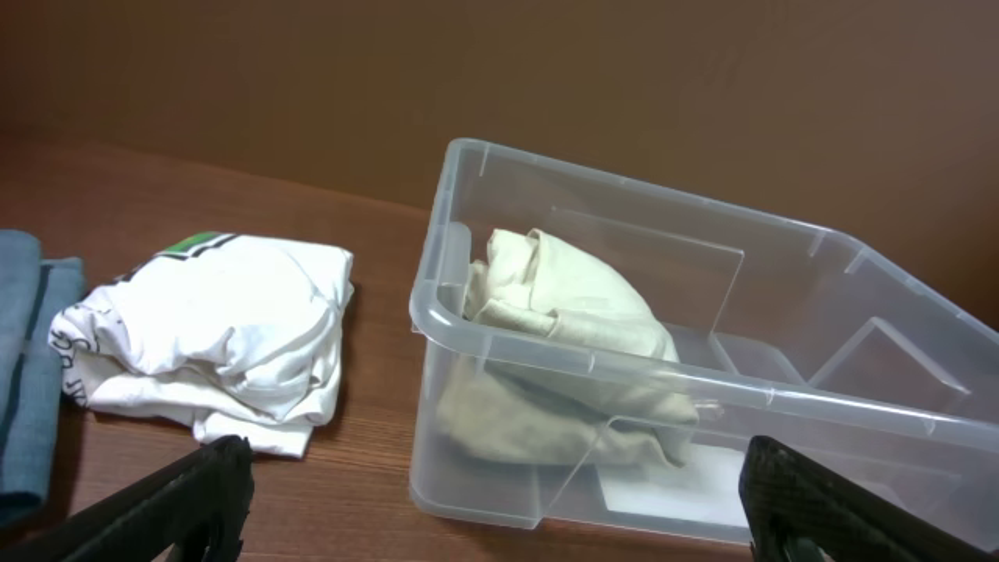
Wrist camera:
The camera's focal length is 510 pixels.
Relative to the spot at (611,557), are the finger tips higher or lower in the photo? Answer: higher
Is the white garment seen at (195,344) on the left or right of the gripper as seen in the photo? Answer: left
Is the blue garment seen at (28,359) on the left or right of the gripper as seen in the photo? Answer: left
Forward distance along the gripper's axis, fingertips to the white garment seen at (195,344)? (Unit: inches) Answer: 6.4 in
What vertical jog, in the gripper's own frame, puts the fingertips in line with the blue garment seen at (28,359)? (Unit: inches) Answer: down 3.0 in
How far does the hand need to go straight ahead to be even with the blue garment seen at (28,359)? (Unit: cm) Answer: 14.2 cm
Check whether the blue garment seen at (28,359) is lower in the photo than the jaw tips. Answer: no
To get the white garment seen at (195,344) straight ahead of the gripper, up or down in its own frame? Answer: down
